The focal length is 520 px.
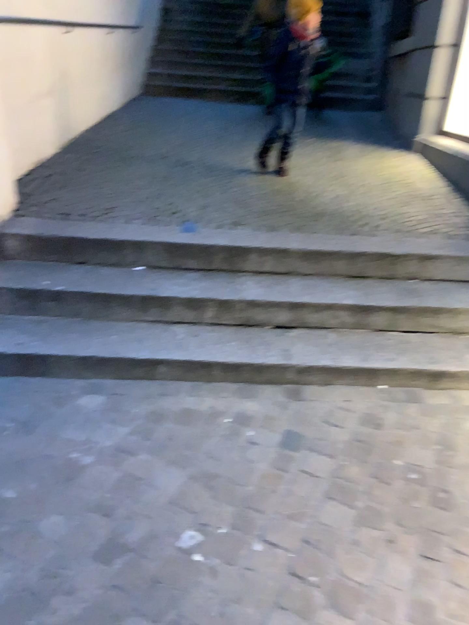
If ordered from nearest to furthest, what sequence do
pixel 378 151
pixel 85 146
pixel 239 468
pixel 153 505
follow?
1. pixel 153 505
2. pixel 239 468
3. pixel 85 146
4. pixel 378 151

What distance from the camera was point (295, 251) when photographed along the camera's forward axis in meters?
2.57

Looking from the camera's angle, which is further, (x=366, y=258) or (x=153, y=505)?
(x=366, y=258)

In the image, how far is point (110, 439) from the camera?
1.81 meters

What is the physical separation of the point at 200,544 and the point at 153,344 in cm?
92

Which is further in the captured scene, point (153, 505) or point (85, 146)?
point (85, 146)

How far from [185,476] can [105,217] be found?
5.20 feet

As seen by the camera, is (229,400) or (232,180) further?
(232,180)

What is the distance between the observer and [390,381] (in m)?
2.20

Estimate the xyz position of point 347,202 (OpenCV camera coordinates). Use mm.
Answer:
(714, -650, 3277)

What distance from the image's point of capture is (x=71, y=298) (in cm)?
232

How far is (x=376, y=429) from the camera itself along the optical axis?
192 centimetres

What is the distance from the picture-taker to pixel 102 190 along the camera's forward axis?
3170 millimetres

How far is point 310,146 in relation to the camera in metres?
4.68

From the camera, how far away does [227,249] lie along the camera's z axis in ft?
8.37

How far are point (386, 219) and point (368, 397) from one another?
1309 millimetres

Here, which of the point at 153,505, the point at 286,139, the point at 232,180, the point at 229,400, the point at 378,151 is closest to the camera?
the point at 153,505

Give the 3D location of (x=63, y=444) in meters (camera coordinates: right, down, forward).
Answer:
(-0.58, 0.47, 1.78)

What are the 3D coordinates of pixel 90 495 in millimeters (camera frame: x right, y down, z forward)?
(-433, 574, 1571)

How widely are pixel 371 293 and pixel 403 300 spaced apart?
15cm

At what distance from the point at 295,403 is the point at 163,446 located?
56cm

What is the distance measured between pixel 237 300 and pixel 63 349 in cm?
77

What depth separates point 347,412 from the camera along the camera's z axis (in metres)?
2.00
